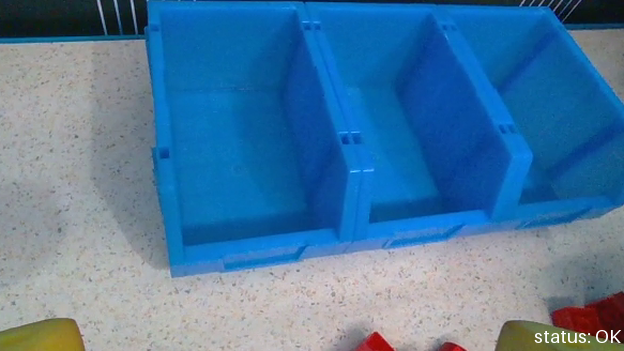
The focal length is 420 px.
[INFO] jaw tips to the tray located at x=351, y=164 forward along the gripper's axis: 23.3 centimeters
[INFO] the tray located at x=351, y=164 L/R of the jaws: Right
